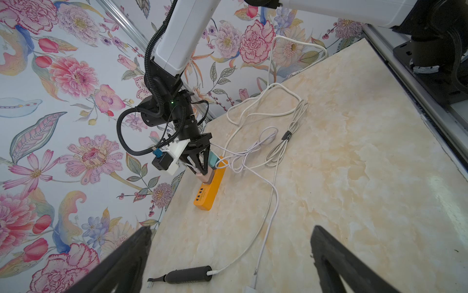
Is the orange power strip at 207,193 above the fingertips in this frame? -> yes
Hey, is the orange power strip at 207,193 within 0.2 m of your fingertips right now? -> no
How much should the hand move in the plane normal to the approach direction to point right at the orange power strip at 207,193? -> 0.070 m left; 0.245 m down
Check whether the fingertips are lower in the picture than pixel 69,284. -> no
